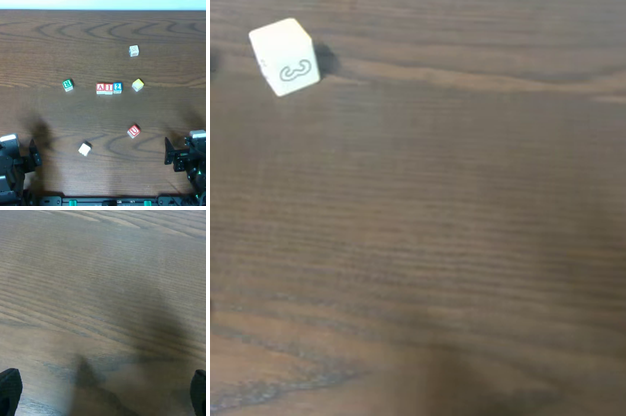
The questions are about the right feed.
Is the yellowish block seen at (284, 55) more than 10 mm wide, edge to edge? True or false? True.
Please tell me the depth of the yellowish block seen at (284, 55) as seen from the camera. [mm] Roughly is fine. ~276 mm.
